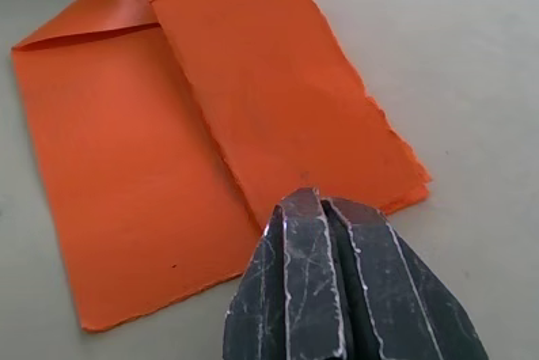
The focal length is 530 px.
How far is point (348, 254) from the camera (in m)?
0.074
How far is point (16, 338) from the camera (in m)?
0.091
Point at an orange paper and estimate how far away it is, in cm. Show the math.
Pixel: (183, 108)
Edges: (38, 159), (333, 36)
Apparent size = sqrt((333 - 38)**2 + (159 - 36)**2) = 320 px
True size ~ 7.5 cm
Depth = focal length * true size / apparent size = 530 * 7.5 / 320 = 12.4 cm
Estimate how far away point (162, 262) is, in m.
0.103
